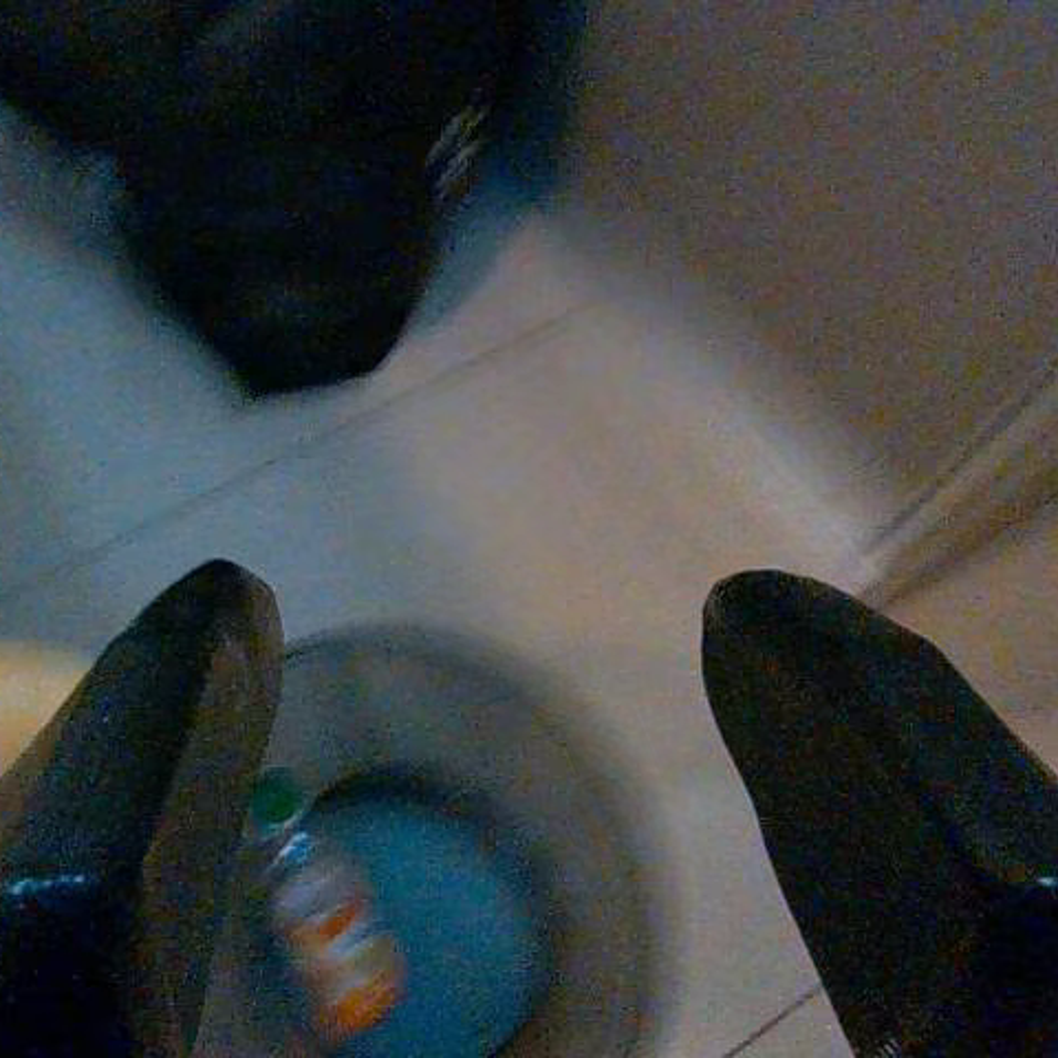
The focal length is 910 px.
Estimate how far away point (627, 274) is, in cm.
91.2
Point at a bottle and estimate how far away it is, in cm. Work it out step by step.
Pixel: (344, 959)
Edge pixels: (267, 925), (365, 880)
Span in the image = √((365 - 267)² + (925 - 880)²) = 108 px
Actual span ≈ 6.4 cm
Distance from the camera = focal length × actual span / span in the image = 910 × 6.4 / 108 = 53.9 cm
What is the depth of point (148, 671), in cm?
7.5
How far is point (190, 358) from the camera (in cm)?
89.9
